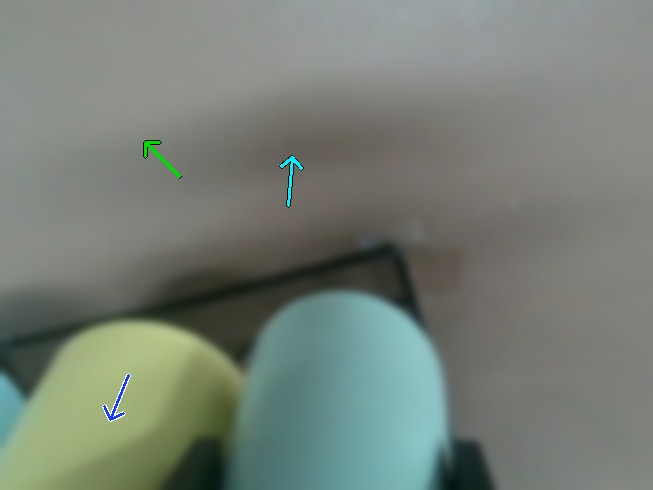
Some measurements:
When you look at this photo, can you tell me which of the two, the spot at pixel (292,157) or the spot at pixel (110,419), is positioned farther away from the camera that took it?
the spot at pixel (292,157)

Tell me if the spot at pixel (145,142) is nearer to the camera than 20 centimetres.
nope

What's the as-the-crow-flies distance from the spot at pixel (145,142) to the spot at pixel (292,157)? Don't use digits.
six centimetres

